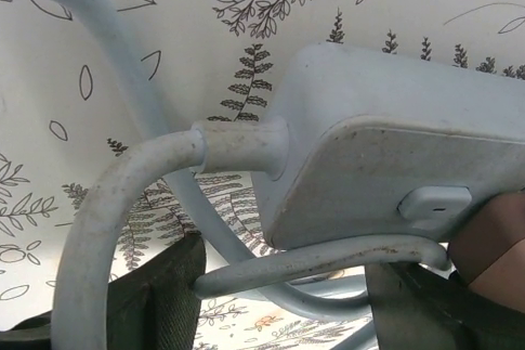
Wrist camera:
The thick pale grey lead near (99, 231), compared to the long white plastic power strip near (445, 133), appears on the left side in the image.
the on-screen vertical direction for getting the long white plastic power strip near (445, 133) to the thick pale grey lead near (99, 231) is down
